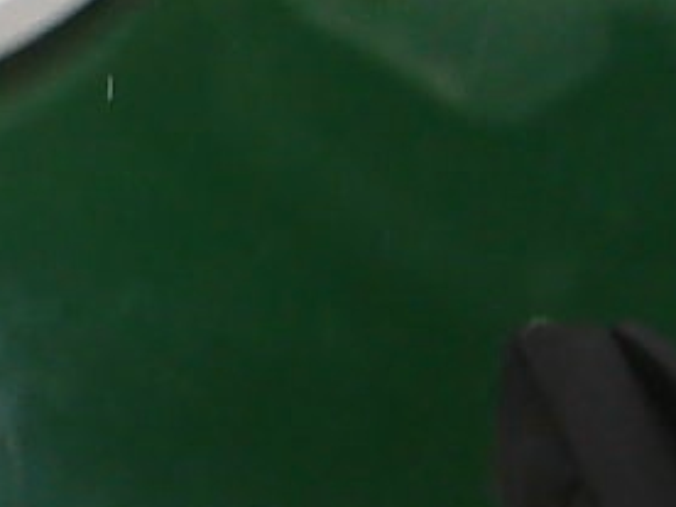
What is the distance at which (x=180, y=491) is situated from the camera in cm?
43.2

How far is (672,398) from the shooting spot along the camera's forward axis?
115 mm

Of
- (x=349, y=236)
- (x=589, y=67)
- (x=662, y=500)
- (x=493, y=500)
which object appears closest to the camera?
(x=662, y=500)

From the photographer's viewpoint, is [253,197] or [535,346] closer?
[535,346]

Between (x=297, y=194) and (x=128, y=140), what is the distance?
0.271 ft

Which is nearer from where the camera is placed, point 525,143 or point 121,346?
point 121,346

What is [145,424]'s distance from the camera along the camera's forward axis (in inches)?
17.60

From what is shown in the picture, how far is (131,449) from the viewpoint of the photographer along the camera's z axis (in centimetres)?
44.0

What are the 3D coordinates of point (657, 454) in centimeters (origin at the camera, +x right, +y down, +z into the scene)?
(2.7, 1.7, 11.2)

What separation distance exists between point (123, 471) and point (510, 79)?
0.272 meters

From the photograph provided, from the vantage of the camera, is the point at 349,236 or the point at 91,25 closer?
the point at 349,236

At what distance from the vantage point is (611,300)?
502 millimetres

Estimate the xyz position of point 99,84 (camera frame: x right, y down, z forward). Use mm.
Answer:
(-113, -80, 570)

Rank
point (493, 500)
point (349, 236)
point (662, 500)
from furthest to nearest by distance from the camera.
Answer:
point (349, 236)
point (493, 500)
point (662, 500)

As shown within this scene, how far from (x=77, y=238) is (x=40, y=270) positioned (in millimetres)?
22

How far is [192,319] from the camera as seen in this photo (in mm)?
480

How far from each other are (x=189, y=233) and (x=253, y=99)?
90 millimetres

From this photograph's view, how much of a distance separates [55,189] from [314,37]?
6.31 inches

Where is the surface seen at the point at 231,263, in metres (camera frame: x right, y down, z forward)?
(-0.043, 0.004, 0.501)

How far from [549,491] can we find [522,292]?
389mm

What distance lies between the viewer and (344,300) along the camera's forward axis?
493mm

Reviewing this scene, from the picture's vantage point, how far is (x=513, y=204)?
21.03 inches

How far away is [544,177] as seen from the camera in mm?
545
